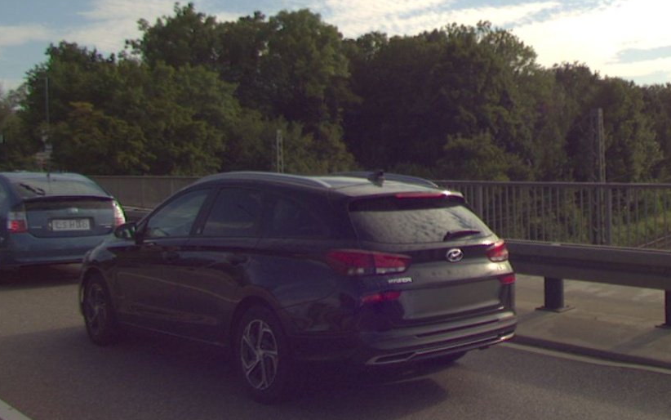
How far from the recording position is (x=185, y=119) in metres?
59.9

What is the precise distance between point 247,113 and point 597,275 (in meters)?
66.6

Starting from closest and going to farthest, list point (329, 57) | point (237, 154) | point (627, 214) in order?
point (627, 214) < point (237, 154) < point (329, 57)

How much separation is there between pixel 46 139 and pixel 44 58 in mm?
18713

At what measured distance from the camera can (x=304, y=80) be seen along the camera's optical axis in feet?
258

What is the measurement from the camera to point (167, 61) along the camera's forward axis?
80.0 m

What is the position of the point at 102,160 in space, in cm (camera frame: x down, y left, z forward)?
(-335, 1565, 5829)

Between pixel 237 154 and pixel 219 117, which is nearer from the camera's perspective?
pixel 219 117

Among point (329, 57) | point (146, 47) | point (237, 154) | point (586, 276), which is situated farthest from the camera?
point (146, 47)

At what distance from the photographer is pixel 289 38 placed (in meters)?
80.4

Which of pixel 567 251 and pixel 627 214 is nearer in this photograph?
pixel 567 251

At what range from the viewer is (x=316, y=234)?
5147 mm

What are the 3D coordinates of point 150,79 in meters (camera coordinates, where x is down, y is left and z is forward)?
(-10.33, 14.75, 68.26)

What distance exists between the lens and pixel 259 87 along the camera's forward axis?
264 feet

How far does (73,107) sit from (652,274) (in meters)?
58.7

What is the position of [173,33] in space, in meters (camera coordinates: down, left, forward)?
(-16.46, 15.18, 79.63)

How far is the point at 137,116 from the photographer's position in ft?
205

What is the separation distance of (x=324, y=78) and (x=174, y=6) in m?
16.8

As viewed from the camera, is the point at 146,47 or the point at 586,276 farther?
the point at 146,47

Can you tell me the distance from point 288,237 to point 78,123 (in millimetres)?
58424

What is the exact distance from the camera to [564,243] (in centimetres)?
777

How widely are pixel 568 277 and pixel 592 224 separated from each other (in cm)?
363

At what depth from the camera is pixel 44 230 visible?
11.2 m
